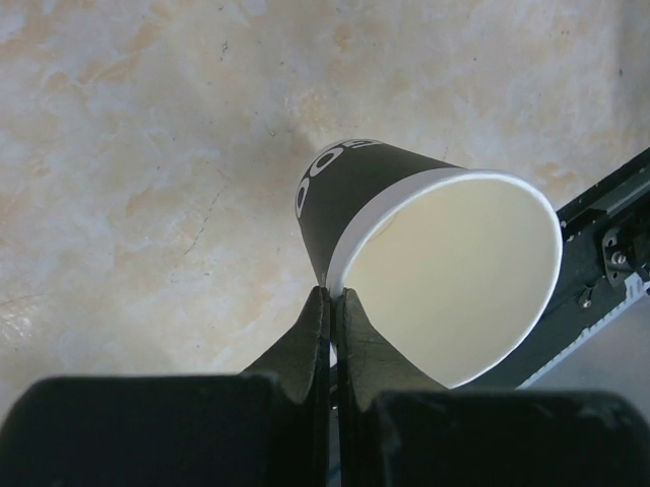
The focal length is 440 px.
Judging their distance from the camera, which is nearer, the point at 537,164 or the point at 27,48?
the point at 27,48

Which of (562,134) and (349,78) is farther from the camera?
(562,134)

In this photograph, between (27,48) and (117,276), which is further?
(117,276)

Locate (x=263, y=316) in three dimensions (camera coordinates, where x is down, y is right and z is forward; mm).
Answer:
(50, -42, 304)

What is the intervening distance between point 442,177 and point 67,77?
19.9 centimetres

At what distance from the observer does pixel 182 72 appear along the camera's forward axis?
241mm

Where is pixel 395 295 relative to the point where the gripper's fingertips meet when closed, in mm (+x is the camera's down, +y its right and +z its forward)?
(3, 27, 37)

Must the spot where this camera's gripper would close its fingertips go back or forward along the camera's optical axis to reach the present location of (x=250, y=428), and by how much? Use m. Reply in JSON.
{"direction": "back", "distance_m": 0.117}

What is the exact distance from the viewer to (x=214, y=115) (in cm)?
25.4

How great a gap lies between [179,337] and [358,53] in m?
0.214

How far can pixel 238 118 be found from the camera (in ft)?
0.852

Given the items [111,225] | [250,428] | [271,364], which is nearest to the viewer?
[250,428]

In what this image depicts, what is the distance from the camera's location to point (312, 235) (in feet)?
0.533

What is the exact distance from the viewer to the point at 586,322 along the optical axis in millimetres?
442

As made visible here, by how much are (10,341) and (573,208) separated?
44.1cm

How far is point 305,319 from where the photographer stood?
0.115 m

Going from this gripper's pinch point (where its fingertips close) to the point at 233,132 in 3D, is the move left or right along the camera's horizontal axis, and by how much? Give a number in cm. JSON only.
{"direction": "left", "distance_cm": 5.8}

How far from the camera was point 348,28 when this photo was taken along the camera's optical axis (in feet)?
0.882

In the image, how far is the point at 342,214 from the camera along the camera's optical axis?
143 mm

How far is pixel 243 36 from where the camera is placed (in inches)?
9.74

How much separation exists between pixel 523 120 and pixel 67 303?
1.129 ft

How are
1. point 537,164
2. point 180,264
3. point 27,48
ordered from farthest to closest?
point 537,164 > point 180,264 > point 27,48

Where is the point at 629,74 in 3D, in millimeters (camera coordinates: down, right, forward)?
(-148, 266, 373)

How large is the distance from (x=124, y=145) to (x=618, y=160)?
415 mm

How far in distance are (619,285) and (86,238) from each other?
481 mm

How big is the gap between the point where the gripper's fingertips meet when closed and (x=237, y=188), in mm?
145

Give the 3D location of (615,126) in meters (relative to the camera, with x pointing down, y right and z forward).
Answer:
(-0.105, 0.262, 0.385)
